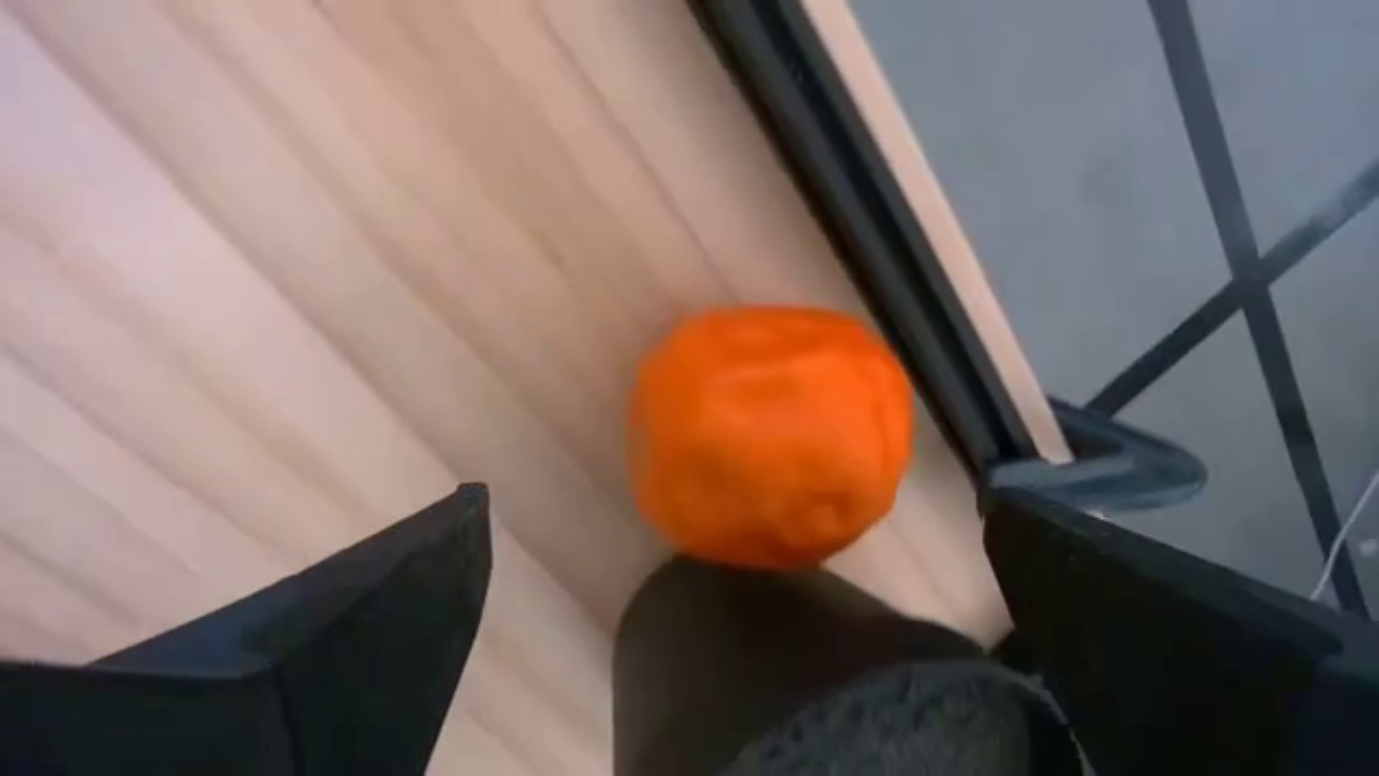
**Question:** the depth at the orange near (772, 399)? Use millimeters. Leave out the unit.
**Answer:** 162

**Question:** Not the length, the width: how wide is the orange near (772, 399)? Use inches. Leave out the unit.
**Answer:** 2.8

